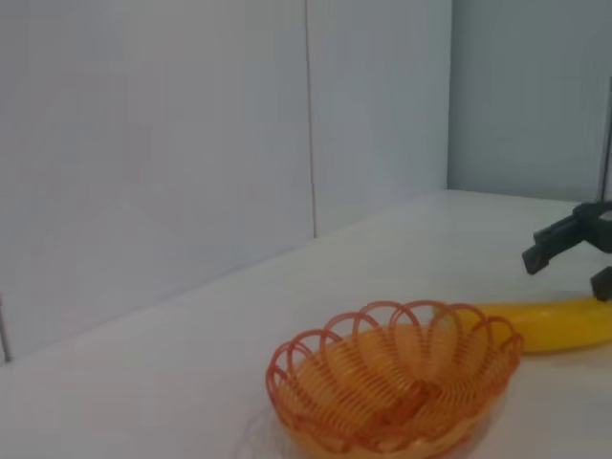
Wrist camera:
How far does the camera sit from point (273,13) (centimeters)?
62.8 centimetres.

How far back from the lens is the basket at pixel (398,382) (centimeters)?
38.8 centimetres.

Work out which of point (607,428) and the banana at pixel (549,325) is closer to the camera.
Point (607,428).

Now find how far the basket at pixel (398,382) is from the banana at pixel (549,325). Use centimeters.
13.8 centimetres.

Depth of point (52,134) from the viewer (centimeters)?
46.3 centimetres.

